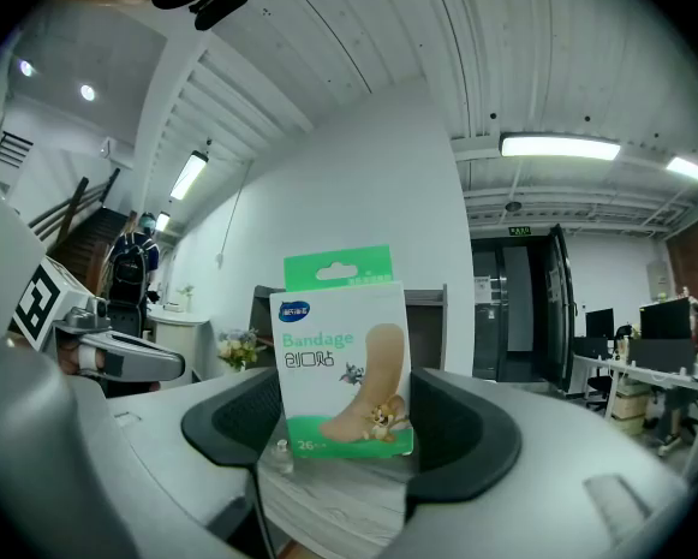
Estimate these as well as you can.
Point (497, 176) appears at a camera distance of 157.1 centimeters.
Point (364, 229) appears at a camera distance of 77.1 centimeters.
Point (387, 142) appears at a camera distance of 82.1 centimeters.
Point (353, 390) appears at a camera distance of 8.0 centimeters.
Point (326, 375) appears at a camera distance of 8.0 centimeters.
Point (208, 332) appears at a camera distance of 134.1 centimeters.
